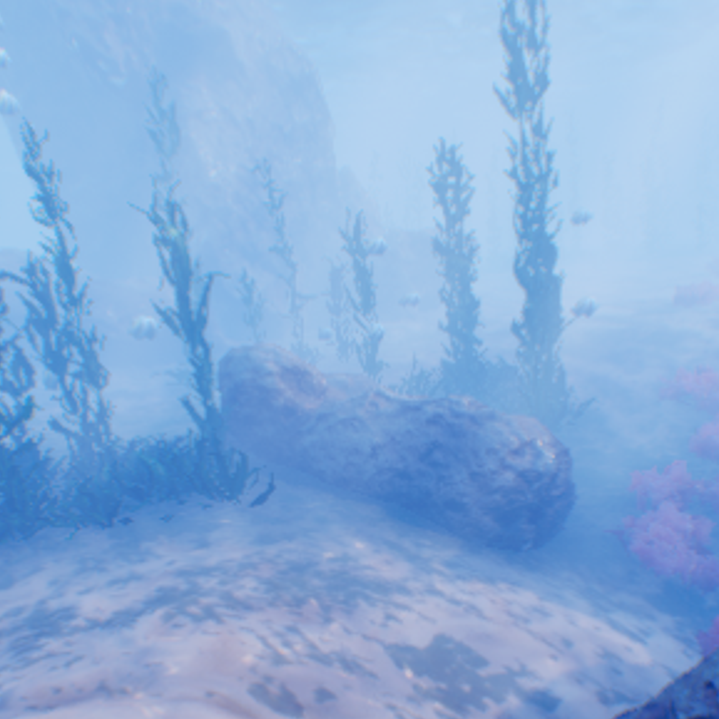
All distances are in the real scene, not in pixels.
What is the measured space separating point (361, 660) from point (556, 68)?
61.7 metres

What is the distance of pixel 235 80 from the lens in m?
29.4

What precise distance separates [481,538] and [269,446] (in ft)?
14.0

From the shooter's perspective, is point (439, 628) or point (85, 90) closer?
point (439, 628)

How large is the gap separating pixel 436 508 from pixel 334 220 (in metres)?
23.6

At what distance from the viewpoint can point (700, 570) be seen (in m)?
11.7

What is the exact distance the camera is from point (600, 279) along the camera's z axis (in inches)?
1487

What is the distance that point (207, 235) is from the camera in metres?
27.8

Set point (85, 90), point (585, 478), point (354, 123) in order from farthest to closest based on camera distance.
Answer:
point (354, 123) > point (85, 90) > point (585, 478)

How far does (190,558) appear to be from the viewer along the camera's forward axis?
952 centimetres

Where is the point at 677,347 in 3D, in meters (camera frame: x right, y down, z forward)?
(8.44, -0.17, 21.21)

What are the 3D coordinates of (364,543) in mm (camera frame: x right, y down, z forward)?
(70, 2464, 10177)

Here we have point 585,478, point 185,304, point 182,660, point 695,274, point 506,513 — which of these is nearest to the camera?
point 182,660

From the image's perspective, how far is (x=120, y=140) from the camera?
3071 centimetres

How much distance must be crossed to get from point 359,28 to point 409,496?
35942mm

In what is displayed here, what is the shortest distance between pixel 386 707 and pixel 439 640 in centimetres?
178

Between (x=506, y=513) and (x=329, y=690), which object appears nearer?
(x=329, y=690)

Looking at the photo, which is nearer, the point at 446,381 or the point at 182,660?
the point at 182,660

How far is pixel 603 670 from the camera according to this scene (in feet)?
25.9

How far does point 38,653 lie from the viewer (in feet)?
21.5

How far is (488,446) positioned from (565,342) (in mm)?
12005

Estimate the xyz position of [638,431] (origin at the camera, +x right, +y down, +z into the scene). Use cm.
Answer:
(618, 170, 1745)

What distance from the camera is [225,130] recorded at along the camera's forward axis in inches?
1136
